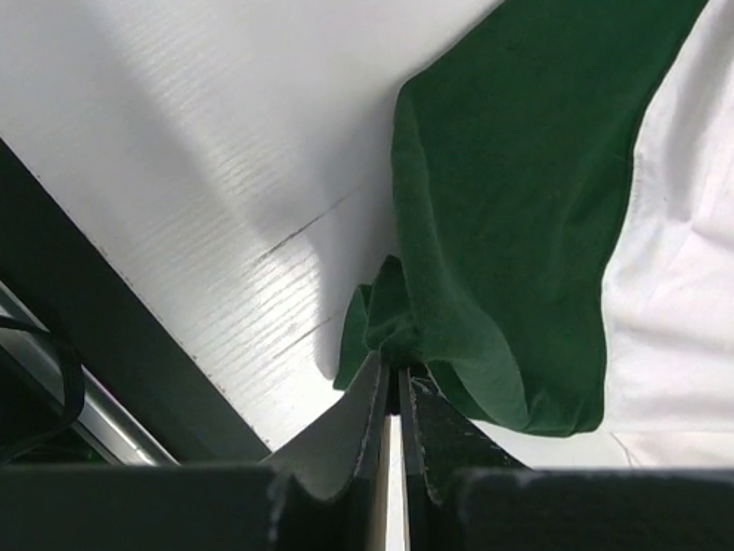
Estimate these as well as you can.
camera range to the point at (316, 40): 23.6 centimetres.
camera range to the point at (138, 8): 21.7 centimetres.
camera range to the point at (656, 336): 32.4 centimetres.
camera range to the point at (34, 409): 22.5 centimetres.
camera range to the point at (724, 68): 29.6 centimetres.
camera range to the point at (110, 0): 21.4 centimetres.
